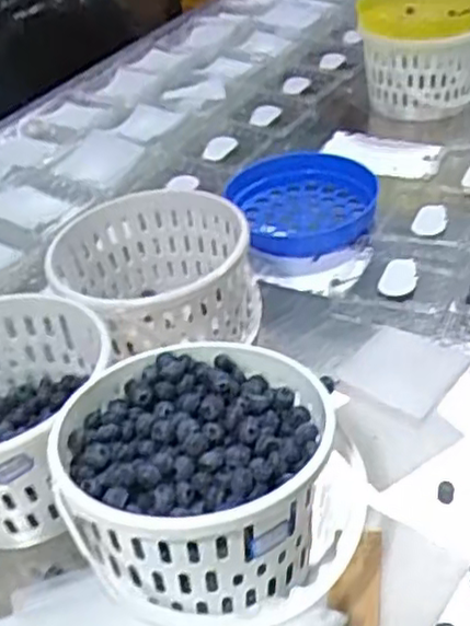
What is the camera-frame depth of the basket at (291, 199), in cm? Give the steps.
Edge pixels: (223, 195), (378, 195)
Actual span across the line of sight ≈ 18.4 cm
Span in pixels = 378 - 223 = 155 px
Focal length ≈ 750 px
Distance = focal length * actual span / span in pixels = 750 * 18.4 / 155 = 89.0 cm
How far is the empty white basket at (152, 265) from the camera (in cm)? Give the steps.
Edge pixels: (45, 274), (253, 274)
Actual span across the line of sight ≈ 19.7 cm
Span in pixels = 253 - 45 = 208 px
Distance = focal length * actual span / span in pixels = 750 * 19.7 / 208 = 71.0 cm
